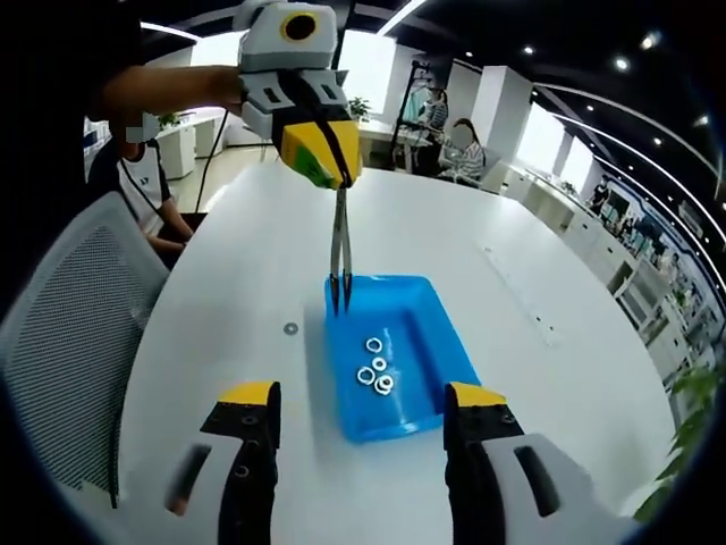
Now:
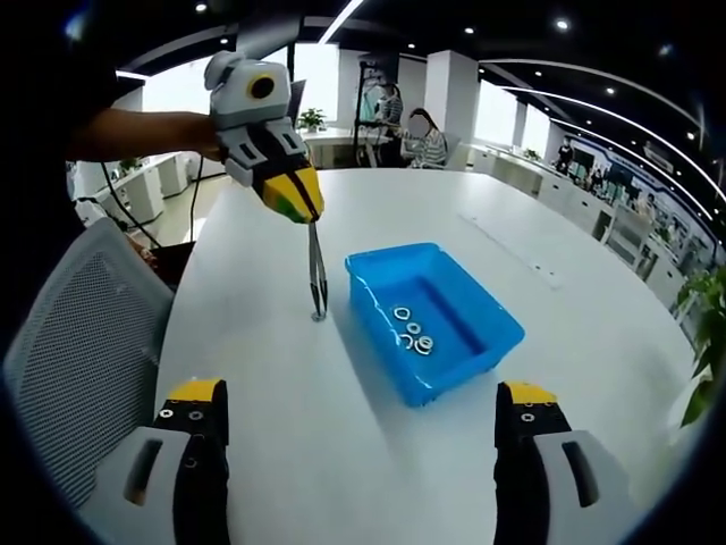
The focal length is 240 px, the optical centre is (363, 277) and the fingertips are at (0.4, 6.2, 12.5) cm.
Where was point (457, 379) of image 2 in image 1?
[406, 430]
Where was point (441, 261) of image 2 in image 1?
[430, 300]
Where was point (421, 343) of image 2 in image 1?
[381, 382]
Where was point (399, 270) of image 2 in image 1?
[385, 299]
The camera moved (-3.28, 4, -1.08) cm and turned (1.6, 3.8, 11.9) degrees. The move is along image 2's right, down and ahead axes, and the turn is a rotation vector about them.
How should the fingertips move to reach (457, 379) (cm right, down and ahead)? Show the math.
Same point in image 1: (406, 430)
Lens distortion: too large to triangulate
Depth ≈ 15.1 cm
Right of the camera ≈ 6.7 cm
Down from the camera ≈ 7.3 cm
From the fingertips = (right, down, depth) − fingertips = (6.7, 7.3, 15.1) − (0.4, 6.2, 12.5) = (6.3, 1.1, 2.6) cm
Would the fingertips close on that exact spot? no
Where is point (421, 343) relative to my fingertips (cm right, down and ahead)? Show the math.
Same point in image 1: (381, 382)
Lens distortion: too large to triangulate
Depth ≈ 22.9 cm
Right of the camera ≈ 5.7 cm
Down from the camera ≈ 6.5 cm
From the fingertips = (right, down, depth) − fingertips = (5.7, 6.5, 22.9) − (0.4, 6.2, 12.5) = (5.3, 0.3, 10.4) cm
Would the fingertips close on that exact spot? no
